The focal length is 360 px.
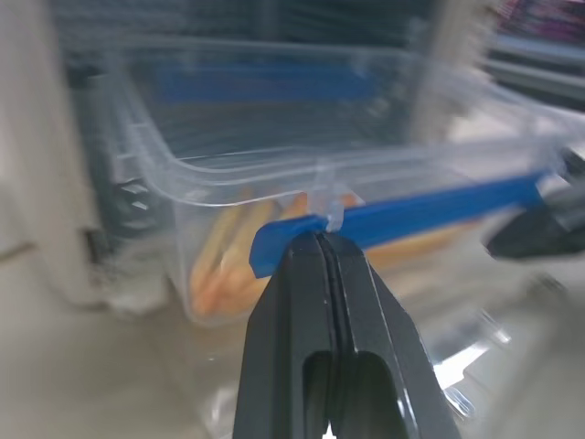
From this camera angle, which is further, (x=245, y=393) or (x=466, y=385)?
(x=466, y=385)

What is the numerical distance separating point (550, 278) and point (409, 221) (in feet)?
0.54

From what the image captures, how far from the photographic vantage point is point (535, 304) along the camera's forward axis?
0.679 ft

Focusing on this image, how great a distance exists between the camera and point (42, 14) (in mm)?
109

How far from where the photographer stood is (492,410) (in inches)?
6.04

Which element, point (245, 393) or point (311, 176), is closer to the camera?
point (245, 393)

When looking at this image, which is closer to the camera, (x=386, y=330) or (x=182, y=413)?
(x=386, y=330)

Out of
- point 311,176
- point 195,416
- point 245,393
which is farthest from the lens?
point 195,416

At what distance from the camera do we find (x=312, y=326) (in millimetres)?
61

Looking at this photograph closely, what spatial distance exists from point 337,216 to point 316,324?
0.151ft

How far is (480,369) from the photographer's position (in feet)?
0.56

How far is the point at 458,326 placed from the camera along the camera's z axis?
0.19 meters

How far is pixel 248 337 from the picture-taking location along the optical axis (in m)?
0.07

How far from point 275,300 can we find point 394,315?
0.02 meters

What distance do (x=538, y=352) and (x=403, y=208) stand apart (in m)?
0.13

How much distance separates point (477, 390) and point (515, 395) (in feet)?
0.06

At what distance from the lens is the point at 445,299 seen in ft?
0.67

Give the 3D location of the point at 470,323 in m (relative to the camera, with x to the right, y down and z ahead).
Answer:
(0.095, 0.055, 0.192)

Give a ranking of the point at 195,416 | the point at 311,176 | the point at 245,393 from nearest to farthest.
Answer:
the point at 245,393 → the point at 311,176 → the point at 195,416

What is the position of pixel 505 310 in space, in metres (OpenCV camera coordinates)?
(0.120, 0.051, 0.201)

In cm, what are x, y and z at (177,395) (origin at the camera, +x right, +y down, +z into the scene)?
(-4.6, 7.1, 14.4)

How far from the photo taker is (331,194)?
10.3 cm
